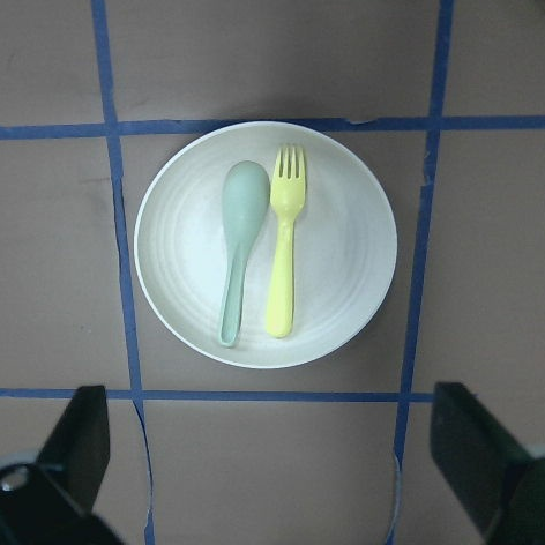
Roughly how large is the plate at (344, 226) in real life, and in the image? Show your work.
True size: about 19.9 cm
Edges: (134, 244), (396, 244)
Apparent size = 396 - 134 = 262 px
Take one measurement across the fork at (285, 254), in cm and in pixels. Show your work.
True size: about 15.5 cm
Edges: (282, 336), (290, 145)
Apparent size = sqrt((290 - 282)^2 + (336 - 145)^2) = 191 px
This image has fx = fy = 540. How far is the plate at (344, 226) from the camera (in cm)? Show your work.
Depth = focal length * true size / apparent size = 540 * 19.9 / 262 = 41.0 cm
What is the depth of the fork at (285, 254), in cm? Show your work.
Depth = focal length * true size / apparent size = 540 * 15.5 / 191 = 43.8 cm
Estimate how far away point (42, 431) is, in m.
0.510
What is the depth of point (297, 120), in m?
0.403
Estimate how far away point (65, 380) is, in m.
0.490
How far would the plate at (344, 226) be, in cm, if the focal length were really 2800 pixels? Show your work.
Depth = focal length * true size / apparent size = 2800 * 19.9 / 262 = 212.7 cm
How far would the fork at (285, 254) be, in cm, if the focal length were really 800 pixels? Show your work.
Depth = focal length * true size / apparent size = 800 * 15.5 / 191 = 64.9 cm
